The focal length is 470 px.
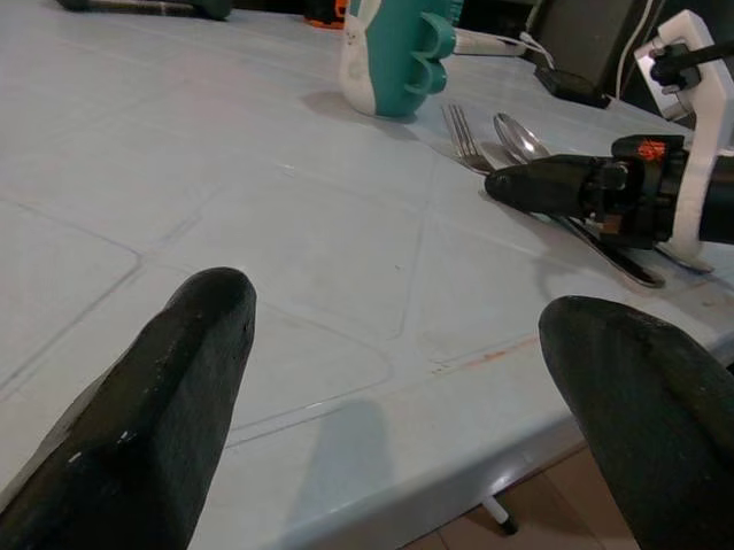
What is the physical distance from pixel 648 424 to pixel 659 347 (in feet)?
0.039

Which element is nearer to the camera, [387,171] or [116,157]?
[116,157]

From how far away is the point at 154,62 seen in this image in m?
0.424

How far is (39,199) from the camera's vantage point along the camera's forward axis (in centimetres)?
21.8

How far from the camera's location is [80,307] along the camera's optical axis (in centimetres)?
16.9

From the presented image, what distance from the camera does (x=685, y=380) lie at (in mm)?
65

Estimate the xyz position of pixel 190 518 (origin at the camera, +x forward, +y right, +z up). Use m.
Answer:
(0.072, -0.027, -0.038)

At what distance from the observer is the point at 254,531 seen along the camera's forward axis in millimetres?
118

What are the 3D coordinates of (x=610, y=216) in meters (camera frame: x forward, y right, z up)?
(0.252, 0.133, 0.032)

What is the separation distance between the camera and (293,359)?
0.546 ft

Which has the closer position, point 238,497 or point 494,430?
point 238,497

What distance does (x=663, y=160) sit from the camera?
0.774 ft

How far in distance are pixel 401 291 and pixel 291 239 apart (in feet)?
0.196

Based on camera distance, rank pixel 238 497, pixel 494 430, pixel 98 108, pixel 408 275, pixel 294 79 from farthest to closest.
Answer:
1. pixel 294 79
2. pixel 98 108
3. pixel 408 275
4. pixel 494 430
5. pixel 238 497

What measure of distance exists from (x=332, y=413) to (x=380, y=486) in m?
0.028

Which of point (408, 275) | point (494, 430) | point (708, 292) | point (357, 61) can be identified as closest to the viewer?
point (494, 430)

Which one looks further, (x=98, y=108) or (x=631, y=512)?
(x=98, y=108)

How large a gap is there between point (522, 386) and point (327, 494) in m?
0.086

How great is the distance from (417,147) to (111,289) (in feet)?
0.803

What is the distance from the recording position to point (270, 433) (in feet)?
0.463

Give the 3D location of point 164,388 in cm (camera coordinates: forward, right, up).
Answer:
(6.1, -2.6, -1.5)

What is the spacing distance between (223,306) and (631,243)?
24.5cm

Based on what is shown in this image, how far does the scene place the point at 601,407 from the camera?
0.265 feet
